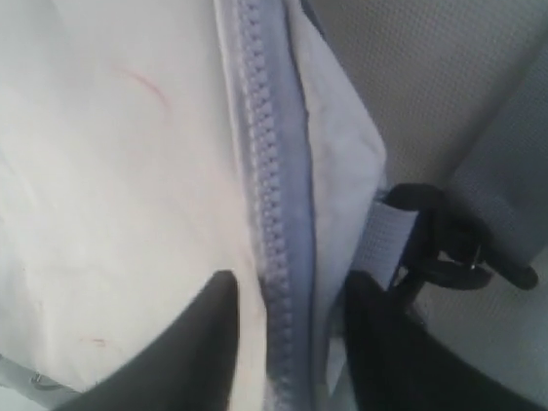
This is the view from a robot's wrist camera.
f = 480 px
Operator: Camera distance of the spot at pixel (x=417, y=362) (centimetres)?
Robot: About 7.9 centimetres
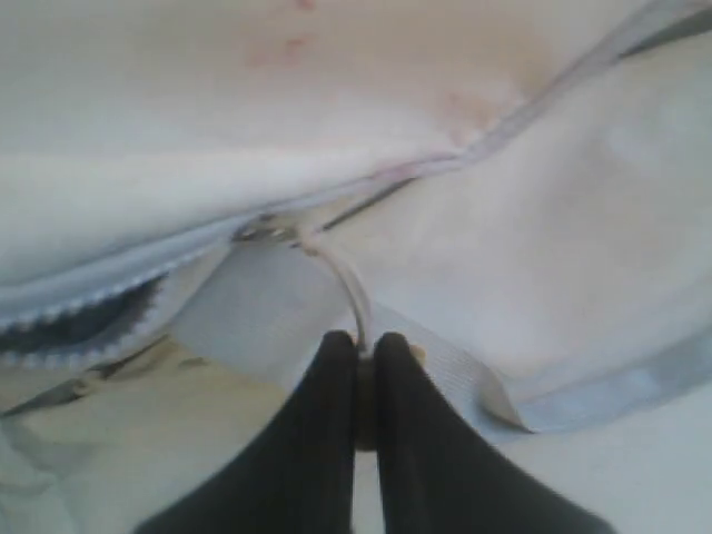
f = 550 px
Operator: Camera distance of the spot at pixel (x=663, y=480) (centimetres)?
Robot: About 23.9 centimetres
